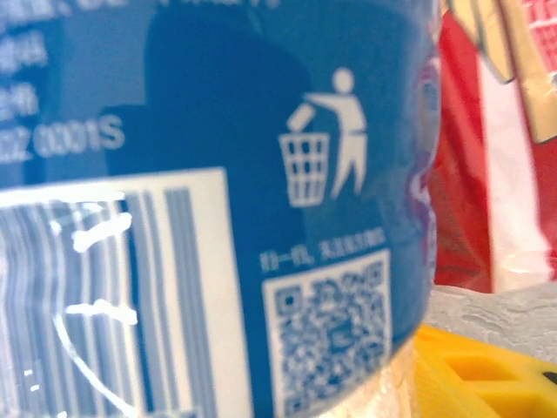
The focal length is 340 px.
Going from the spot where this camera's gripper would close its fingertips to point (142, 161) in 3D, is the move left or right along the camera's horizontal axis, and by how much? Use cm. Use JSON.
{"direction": "left", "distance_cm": 1.9}

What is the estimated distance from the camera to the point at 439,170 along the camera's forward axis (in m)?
0.094

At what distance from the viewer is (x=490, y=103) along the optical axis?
87 millimetres

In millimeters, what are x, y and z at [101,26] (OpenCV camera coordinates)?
(-24, -25, 45)

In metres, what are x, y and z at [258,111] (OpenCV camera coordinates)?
(-0.003, -0.014, 0.049)

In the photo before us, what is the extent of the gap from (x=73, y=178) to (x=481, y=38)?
101mm

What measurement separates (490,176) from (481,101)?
0.020 meters

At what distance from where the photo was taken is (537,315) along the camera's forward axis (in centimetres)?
14.2

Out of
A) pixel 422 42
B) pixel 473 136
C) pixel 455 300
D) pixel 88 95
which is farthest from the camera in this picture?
pixel 455 300

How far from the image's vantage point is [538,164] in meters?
0.085

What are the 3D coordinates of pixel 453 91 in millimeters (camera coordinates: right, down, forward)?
(46, -31, 89)

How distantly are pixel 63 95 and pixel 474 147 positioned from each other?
90mm

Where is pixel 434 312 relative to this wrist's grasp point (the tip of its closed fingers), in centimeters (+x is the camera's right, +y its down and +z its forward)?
(6.6, 0.9, 5.2)

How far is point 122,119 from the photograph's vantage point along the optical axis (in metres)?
0.045

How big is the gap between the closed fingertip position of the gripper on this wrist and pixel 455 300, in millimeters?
91

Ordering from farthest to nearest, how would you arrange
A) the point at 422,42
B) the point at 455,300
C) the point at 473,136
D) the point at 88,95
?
1. the point at 455,300
2. the point at 473,136
3. the point at 422,42
4. the point at 88,95

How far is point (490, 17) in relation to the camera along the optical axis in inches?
3.55

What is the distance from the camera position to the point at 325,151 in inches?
2.11

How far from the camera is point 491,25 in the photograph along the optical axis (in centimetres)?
9.0

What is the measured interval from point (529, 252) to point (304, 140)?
69 mm

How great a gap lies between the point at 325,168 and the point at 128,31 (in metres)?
0.034

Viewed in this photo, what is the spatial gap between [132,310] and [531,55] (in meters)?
0.111

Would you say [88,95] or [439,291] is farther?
[439,291]

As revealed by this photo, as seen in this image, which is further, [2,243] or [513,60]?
[513,60]

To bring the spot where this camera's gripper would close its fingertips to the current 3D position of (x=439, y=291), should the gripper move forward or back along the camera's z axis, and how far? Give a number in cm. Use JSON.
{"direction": "forward", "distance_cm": 5.2}

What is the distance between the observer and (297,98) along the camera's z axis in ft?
0.166

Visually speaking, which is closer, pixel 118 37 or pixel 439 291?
pixel 118 37
